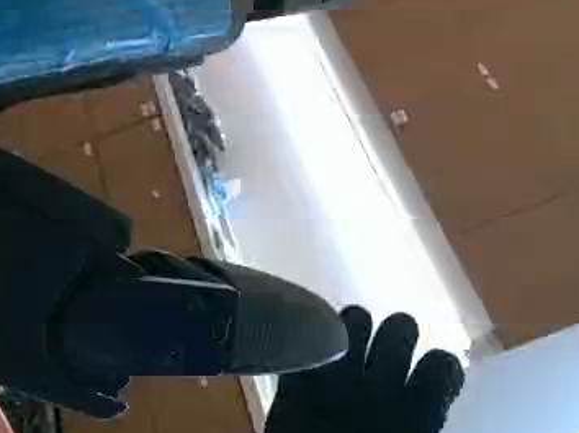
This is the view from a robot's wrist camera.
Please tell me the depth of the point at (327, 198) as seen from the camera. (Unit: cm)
About 224.1 cm.
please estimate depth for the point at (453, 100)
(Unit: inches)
About 88.7 in.
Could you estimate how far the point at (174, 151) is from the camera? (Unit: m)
About 2.169 m.
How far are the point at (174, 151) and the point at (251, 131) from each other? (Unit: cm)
About 35.8 cm.
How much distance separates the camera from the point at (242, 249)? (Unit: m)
About 2.206 m.
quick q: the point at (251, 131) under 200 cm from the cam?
No.
